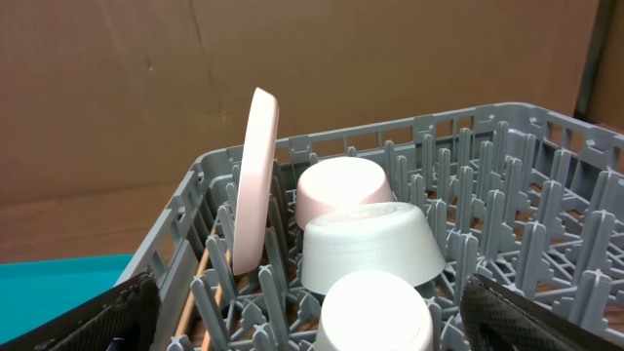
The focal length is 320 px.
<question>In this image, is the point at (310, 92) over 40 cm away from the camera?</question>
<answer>yes</answer>
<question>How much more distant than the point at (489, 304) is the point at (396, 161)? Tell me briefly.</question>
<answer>Something like 37.1 cm.</answer>
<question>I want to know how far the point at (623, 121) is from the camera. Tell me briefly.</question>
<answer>54.0 cm or so.</answer>
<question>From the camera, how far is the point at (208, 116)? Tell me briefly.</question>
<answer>58.8 cm or so.</answer>
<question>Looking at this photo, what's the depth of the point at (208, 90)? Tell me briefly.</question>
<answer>That's 56.7 cm.</answer>
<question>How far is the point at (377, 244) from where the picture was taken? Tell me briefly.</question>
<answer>The camera is 21.8 cm from the point at (377, 244).</answer>
